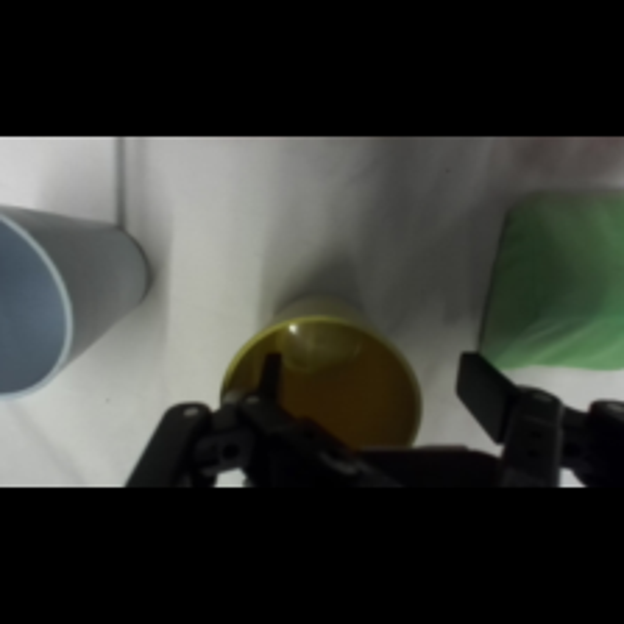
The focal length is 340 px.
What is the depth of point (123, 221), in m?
0.196
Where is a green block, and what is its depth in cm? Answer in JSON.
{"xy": [558, 279], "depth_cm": 15.2}
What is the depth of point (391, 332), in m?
0.205
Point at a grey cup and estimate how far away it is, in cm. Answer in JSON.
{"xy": [65, 282], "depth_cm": 12.7}
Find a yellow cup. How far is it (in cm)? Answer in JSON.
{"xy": [338, 374], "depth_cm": 20.7}
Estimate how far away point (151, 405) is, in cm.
23.0
